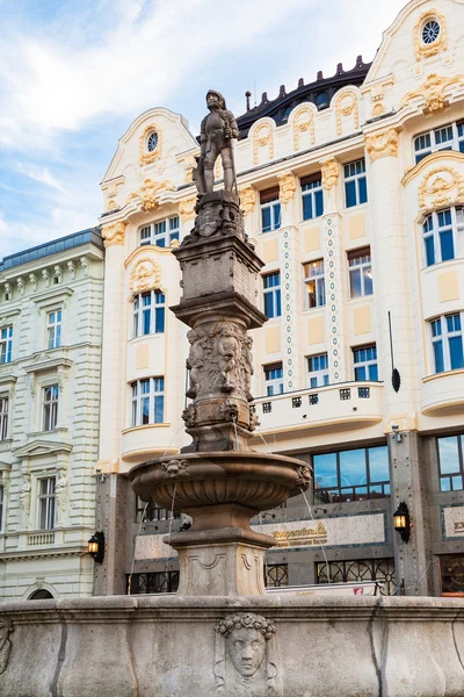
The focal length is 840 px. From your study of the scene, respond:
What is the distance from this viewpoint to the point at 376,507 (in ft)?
88.3

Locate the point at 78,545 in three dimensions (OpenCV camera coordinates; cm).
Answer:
(-596, 762, 3250)

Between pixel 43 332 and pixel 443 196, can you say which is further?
pixel 43 332

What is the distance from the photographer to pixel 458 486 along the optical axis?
25.9 metres

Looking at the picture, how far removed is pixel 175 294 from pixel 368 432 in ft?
33.5

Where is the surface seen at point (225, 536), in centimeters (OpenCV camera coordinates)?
(-9, 263, 1178)

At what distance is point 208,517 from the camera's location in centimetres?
1212

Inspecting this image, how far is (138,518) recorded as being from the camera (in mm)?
32688

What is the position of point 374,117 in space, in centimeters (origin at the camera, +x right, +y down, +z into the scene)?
(512, -829, 3020)

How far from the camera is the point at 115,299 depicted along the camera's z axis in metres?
35.6

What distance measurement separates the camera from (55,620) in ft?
25.9

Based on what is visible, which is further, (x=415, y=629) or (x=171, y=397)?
(x=171, y=397)

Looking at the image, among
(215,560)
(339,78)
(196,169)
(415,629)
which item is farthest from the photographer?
(339,78)

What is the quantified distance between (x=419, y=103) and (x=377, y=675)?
24.8 metres

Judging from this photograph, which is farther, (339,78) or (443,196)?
(339,78)

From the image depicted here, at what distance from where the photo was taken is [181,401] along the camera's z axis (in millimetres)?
32125

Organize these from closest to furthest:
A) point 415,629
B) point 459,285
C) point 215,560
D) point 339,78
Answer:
point 415,629, point 215,560, point 459,285, point 339,78

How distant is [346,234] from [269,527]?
10870 millimetres

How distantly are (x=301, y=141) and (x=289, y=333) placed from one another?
769 cm

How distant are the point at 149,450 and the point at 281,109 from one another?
17184 mm

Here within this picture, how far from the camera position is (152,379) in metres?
33.2

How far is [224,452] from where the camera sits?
11023 mm

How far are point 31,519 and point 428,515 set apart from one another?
17.2m
